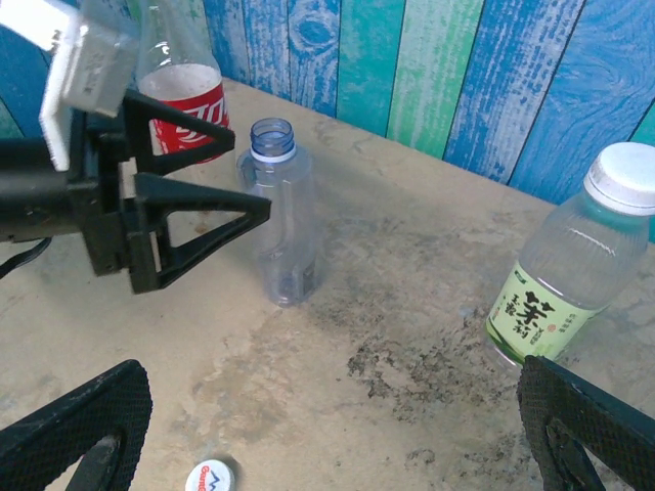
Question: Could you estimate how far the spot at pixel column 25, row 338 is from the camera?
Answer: 36.7 centimeters

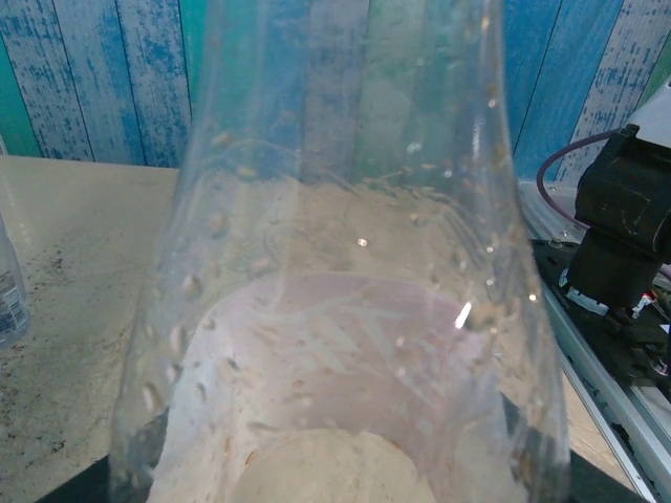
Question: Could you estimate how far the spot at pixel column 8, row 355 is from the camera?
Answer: 27.7 centimeters

